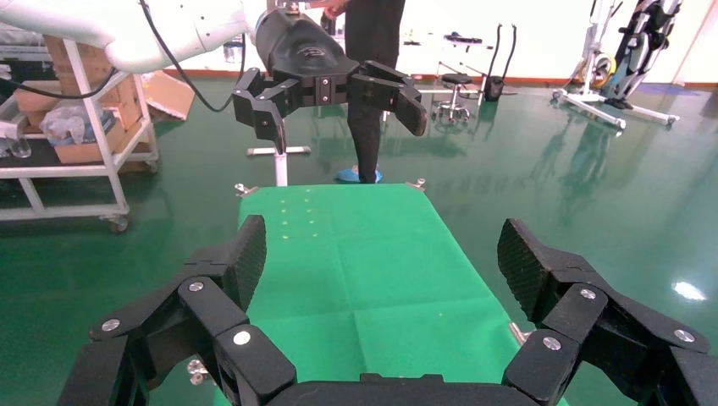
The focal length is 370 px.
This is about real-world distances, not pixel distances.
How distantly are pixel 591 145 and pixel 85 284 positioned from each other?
137.21 inches

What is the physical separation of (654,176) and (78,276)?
11.473 ft

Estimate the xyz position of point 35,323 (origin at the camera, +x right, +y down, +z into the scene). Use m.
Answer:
(-1.201, 0.430, 1.350)

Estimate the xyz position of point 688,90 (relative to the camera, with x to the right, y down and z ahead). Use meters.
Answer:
(3.816, -1.368, 4.266)

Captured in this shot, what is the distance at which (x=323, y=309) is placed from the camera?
803 mm

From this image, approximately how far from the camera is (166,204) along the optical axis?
6.672 ft

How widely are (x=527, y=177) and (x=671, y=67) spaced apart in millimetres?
3118

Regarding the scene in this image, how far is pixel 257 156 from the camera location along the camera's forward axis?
2549mm

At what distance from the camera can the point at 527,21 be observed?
3.71 m

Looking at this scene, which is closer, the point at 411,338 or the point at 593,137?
the point at 411,338

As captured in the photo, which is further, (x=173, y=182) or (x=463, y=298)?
(x=173, y=182)

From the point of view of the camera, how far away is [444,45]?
3.61m

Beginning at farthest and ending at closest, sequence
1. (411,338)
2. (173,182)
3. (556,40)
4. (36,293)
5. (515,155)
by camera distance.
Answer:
(556,40) → (515,155) → (173,182) → (36,293) → (411,338)

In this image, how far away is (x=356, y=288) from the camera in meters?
0.86

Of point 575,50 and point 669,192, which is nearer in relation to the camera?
point 669,192

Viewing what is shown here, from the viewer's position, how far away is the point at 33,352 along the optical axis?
1254mm

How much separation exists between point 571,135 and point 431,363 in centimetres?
315.7

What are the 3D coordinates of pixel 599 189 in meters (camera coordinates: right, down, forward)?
(1.582, -0.116, 2.441)

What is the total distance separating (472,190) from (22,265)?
2367 millimetres

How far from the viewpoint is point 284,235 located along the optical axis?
1.03 meters

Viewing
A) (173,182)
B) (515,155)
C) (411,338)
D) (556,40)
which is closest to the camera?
(411,338)

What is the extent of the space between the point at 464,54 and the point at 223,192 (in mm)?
2803

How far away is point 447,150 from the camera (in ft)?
9.50
